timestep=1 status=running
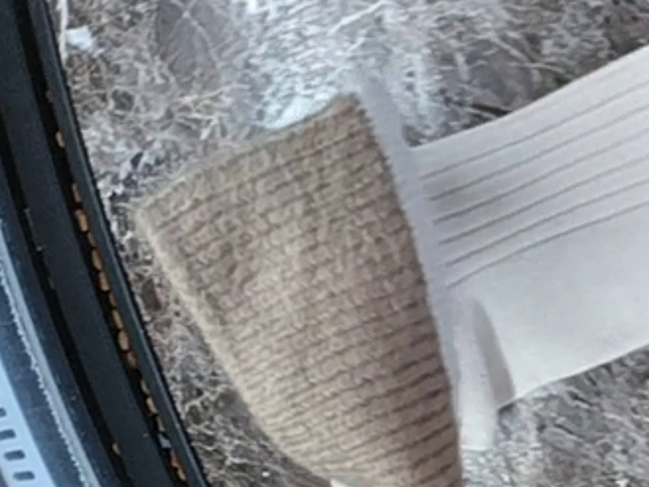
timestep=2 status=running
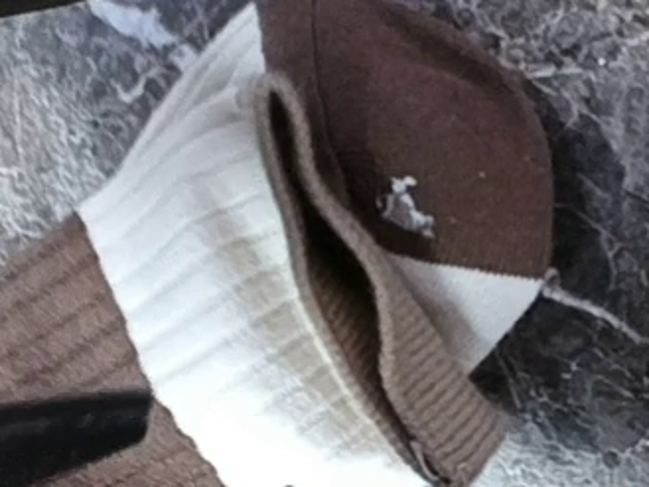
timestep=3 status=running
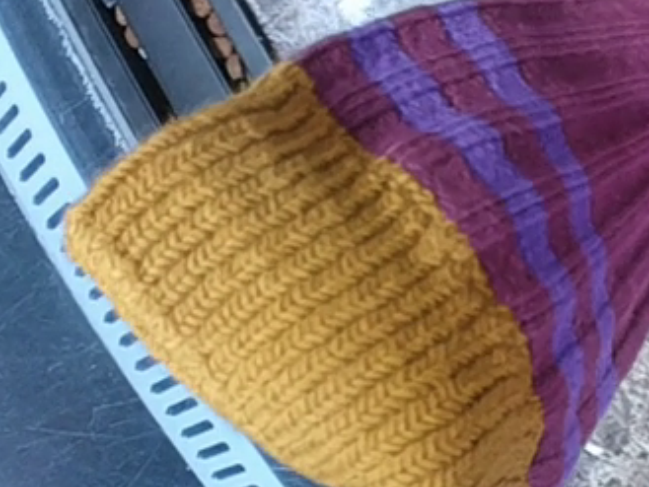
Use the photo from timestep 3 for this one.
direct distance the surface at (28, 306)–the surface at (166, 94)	11.8 cm
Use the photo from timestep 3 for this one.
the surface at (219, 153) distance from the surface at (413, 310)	2.9 cm
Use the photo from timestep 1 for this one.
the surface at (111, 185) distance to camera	24.0 cm
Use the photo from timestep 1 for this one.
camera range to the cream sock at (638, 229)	16.9 cm
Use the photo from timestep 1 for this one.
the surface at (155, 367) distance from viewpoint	24.7 cm
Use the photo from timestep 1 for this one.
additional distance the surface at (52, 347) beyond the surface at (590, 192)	9.6 cm
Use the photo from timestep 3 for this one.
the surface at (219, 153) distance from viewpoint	7.7 cm
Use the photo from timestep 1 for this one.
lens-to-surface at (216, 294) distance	7.9 cm
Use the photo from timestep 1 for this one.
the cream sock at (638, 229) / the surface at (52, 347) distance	22.8 cm
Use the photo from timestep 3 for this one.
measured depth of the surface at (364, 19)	18.5 cm
